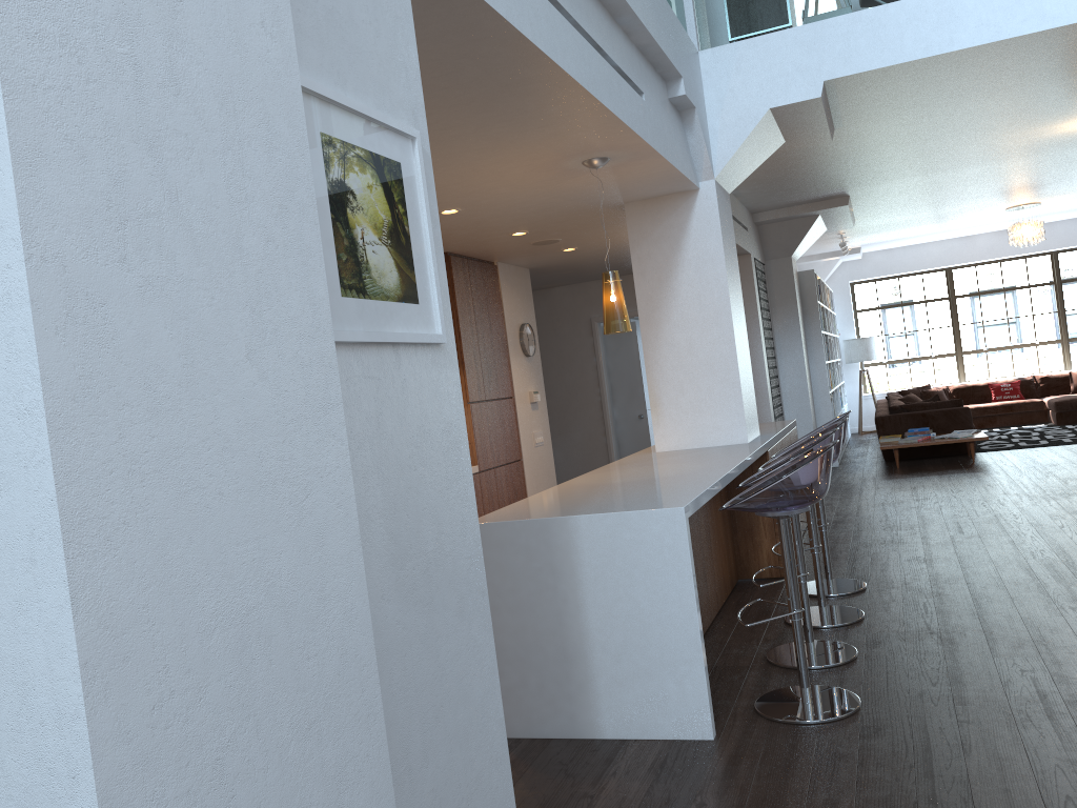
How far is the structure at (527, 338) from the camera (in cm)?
833.1
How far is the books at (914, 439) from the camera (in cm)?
1052.9
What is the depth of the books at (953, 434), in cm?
1037.9
